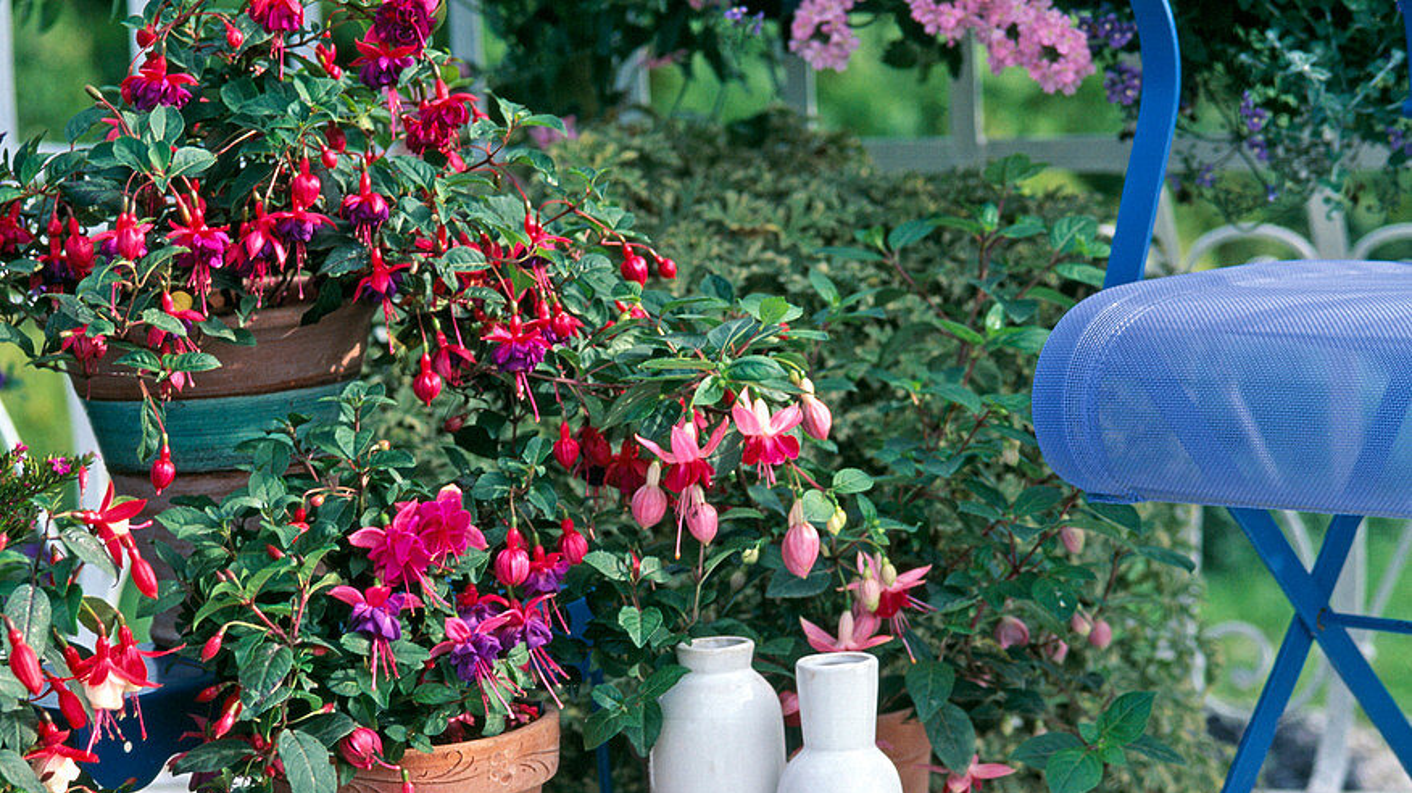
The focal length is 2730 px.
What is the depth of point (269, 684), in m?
1.769
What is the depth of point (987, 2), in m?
2.405
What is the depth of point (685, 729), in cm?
189.7
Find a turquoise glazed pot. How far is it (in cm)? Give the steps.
Position in the image: (231, 387)
Edge pixels: (100, 444), (369, 334)
Apparent size = sqrt((369 - 100)**2 + (444 - 334)**2) = 291 px
Physical size ~ 20.6 cm
Distance from the camera = focal length * physical size / apparent size = 2730 * 20.6 / 291 = 193.3 cm
